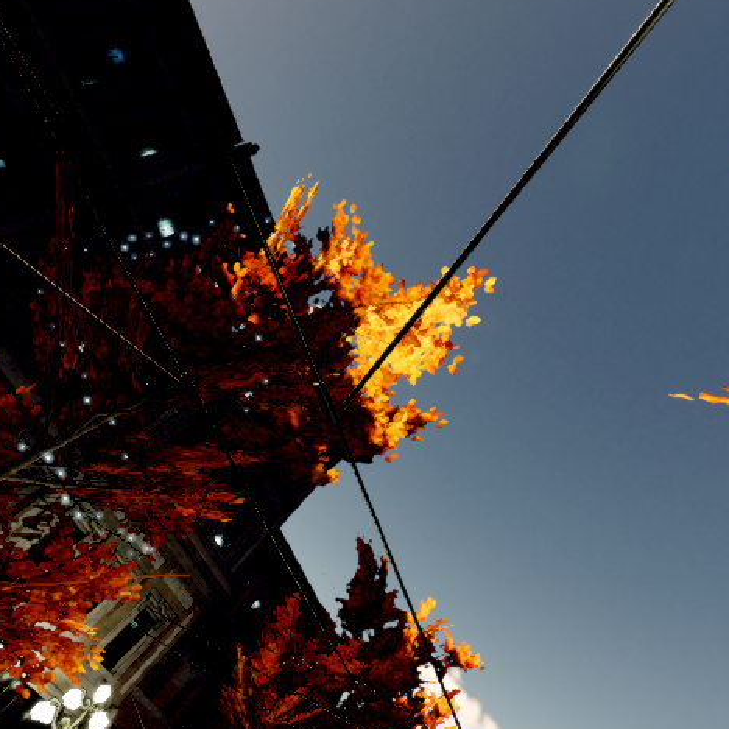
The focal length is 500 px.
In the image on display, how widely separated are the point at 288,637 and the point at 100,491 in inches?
268

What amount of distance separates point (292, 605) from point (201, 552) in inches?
118

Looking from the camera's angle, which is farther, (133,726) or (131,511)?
(133,726)

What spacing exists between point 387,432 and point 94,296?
5.98 meters

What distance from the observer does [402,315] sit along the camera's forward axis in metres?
7.69

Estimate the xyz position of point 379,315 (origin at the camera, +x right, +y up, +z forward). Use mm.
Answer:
(236, 752, 7838)

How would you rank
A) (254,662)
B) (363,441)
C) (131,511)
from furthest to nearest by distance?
1. (254,662)
2. (363,441)
3. (131,511)

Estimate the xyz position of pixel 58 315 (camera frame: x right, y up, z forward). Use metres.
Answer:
(-4.66, 0.73, 7.84)

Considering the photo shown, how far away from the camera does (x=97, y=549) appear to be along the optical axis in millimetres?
7258

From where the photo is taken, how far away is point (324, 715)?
1098 centimetres

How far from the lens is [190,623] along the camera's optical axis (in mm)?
13185

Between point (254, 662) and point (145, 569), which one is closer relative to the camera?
point (254, 662)

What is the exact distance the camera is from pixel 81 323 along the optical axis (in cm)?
893

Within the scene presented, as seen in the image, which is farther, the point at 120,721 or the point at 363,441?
the point at 120,721

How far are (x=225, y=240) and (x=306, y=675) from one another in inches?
393

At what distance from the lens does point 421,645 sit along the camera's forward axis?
39.9 feet

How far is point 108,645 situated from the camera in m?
11.7

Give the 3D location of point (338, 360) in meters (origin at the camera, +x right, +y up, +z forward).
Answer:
(-0.41, 0.05, 8.03)

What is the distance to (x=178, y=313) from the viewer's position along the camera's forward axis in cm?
758

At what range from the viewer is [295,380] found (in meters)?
7.43

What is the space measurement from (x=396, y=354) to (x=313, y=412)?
1.76 metres

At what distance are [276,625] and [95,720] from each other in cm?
508

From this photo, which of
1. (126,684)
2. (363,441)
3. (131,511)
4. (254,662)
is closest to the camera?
(131,511)
